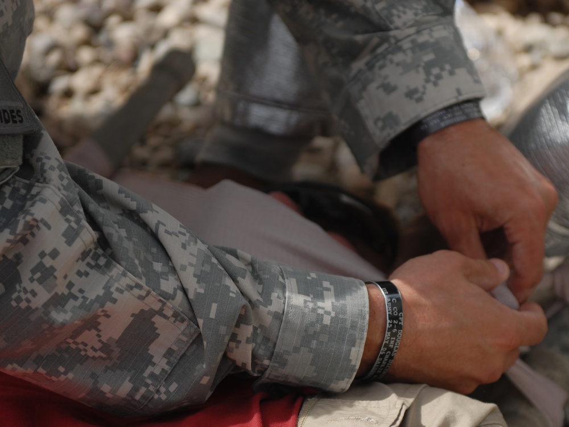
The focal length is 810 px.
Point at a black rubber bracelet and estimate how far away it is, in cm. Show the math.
Pixel: (390, 329)
Edges: (378, 379), (393, 283)
Apparent size = sqrt((393 - 378)^2 + (379 - 283)^2) = 97 px
Actual size ≈ 6.8 cm
Depth = focal length * actual size / apparent size = 810 * 6.8 / 97 = 56.8 cm
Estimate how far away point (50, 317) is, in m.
0.50
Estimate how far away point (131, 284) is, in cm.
51.3
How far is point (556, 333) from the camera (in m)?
0.73
